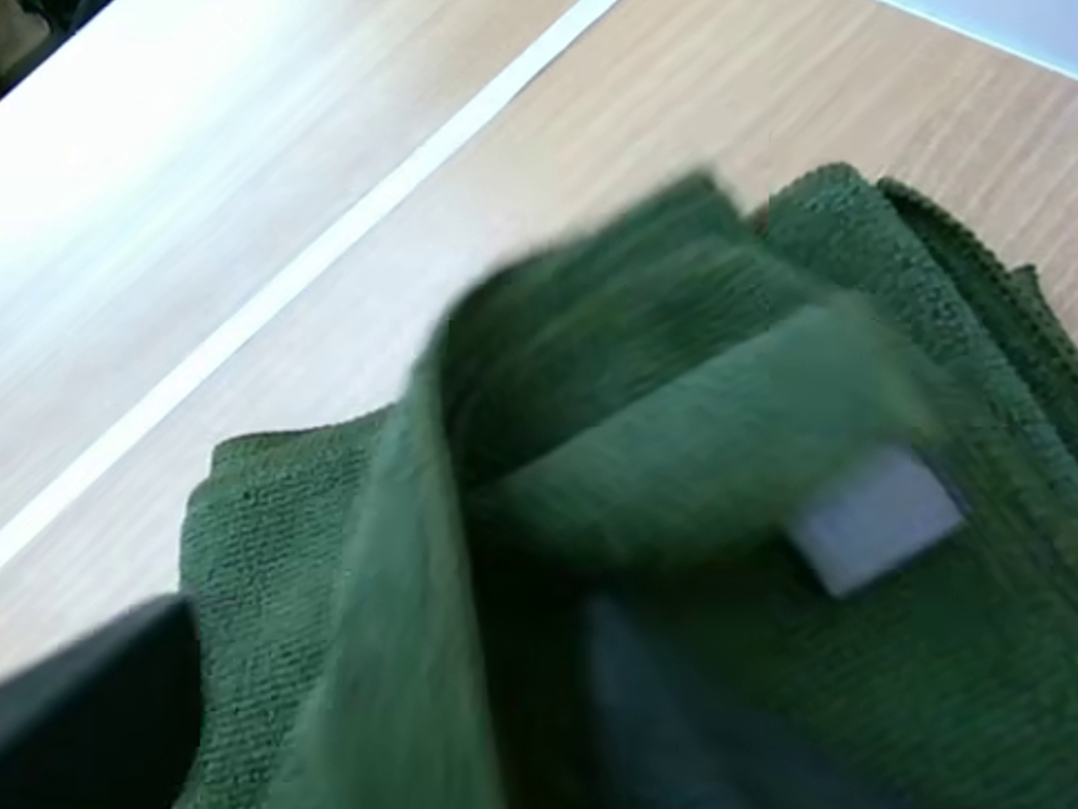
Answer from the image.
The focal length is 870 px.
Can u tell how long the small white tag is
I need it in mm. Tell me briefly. Physically, the small white tag is about 23mm in length.
